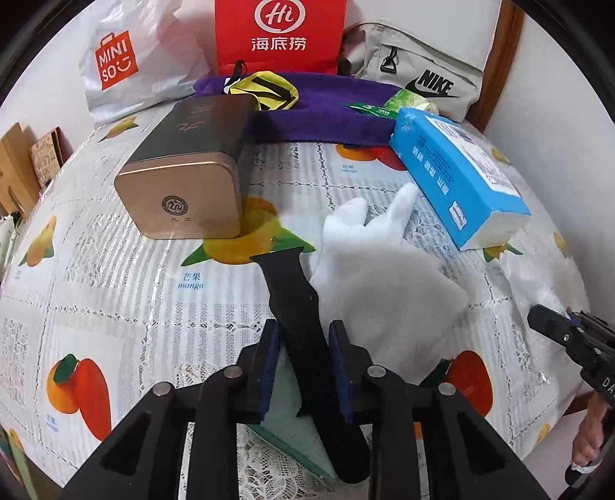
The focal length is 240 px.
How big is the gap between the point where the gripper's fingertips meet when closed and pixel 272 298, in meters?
0.024

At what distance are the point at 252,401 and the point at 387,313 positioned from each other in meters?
0.087

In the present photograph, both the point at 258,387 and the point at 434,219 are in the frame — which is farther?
the point at 434,219

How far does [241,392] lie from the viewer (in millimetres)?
71

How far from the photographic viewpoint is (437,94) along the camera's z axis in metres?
0.335

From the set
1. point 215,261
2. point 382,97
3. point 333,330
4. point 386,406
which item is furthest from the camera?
point 382,97

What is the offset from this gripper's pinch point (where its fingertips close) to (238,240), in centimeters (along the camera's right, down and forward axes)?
(-4.4, -5.3, 2.5)

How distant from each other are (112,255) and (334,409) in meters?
0.182

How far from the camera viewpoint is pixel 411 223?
0.181 metres

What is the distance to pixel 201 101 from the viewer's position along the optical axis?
152 mm

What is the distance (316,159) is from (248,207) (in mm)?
90

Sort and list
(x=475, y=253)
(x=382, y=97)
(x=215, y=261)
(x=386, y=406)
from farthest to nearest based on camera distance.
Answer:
(x=382, y=97) > (x=475, y=253) > (x=215, y=261) > (x=386, y=406)

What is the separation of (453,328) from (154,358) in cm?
18.8

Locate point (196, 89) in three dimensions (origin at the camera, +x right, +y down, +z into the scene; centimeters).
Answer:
(-17.2, -28.6, 27.2)

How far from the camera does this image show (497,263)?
0.552ft

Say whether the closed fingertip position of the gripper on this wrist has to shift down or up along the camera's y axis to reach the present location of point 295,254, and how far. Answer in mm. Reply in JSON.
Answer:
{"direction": "up", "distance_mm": 43}

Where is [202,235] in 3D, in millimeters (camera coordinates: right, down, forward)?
(-69, -21, 150)

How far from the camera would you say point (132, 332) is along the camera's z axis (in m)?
0.111

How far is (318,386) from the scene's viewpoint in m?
0.105

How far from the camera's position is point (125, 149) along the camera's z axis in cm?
21.5

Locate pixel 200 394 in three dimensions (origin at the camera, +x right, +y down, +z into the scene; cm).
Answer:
(-3.7, 4.5, 7.0)

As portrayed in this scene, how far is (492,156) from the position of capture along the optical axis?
32.6 cm

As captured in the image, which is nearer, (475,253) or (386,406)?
(386,406)

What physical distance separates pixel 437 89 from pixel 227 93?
420mm

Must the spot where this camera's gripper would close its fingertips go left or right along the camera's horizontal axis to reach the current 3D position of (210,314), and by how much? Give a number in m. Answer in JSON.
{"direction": "left", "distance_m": 0.053}

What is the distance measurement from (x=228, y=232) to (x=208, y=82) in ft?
1.006

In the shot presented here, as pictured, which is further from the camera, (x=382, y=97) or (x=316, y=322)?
(x=382, y=97)
